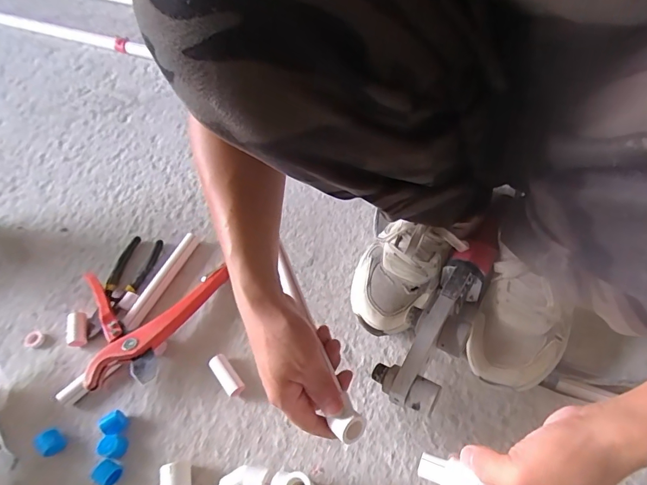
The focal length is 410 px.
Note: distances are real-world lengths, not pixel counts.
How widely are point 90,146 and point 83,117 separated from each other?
8.8 cm

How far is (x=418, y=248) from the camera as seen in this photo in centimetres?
50.6

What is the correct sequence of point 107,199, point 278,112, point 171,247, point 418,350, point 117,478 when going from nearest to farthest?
point 278,112, point 418,350, point 117,478, point 171,247, point 107,199

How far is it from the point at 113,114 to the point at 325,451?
75.7 centimetres

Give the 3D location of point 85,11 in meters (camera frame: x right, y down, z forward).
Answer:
(-0.579, -0.573, 1.142)

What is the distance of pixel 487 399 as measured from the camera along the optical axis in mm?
469

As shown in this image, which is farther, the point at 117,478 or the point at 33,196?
the point at 33,196

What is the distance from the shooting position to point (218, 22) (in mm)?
188

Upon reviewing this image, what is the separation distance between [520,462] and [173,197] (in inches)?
25.18

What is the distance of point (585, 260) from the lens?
8.10 inches

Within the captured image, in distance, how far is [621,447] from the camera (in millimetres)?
249

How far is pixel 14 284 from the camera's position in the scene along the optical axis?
0.656m

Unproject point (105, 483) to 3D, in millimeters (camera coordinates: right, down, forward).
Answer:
(-228, 259, 473)

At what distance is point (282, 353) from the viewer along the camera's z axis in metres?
0.379

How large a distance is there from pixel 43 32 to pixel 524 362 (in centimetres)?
127.2

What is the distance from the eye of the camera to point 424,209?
407 millimetres

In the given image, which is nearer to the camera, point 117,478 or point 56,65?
point 117,478

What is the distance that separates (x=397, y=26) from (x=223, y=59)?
88mm

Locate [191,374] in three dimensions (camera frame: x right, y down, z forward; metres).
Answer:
(-0.161, 0.167, 0.541)

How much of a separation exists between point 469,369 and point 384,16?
16.59 inches

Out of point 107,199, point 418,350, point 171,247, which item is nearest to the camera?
point 418,350

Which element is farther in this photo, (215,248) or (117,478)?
(215,248)

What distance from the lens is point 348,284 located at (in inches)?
23.12
